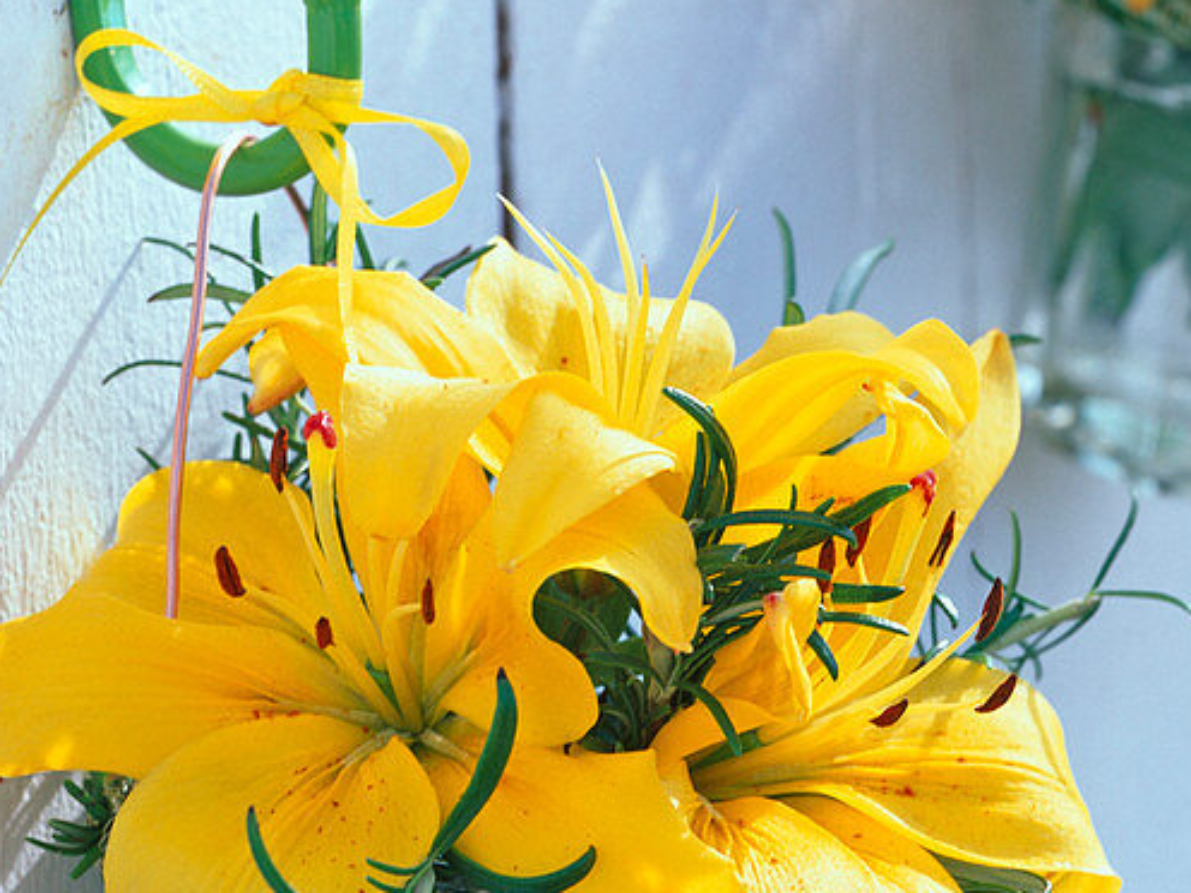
What distance separates the lily petal at pixel (954, 783) from the yellow lily flower at pixel (337, 735) (centimetres)? No need to be exact.
=> roughly 9 centimetres
What's the length of the vector from the spot at (899, 145) to the yellow ribbon at pixel (128, 116) (centimetres)? No need to be exact.
=> roughly 23 centimetres
What's the camera depth reading for the yellow ribbon at pixel (128, 116) (centimetres)? No need to be exact.
=> roughly 54 centimetres
How far does the camera sit from the lily petal at pixel (954, 783) (centimetres)? No need to be exact.
=> roughly 55 centimetres
So how far away from us is the spot at (714, 754) in this picture (centimetres)? No need to be exact.
=> roughly 54 centimetres
What depth does the camera see the yellow lily flower at pixel (337, 735) at (centimetres)? No need to be exact.
=> roughly 53 centimetres
Depth to the spot at (195, 243), please. (Unit: centimetres) No need to be exact.
=> roughly 59 centimetres
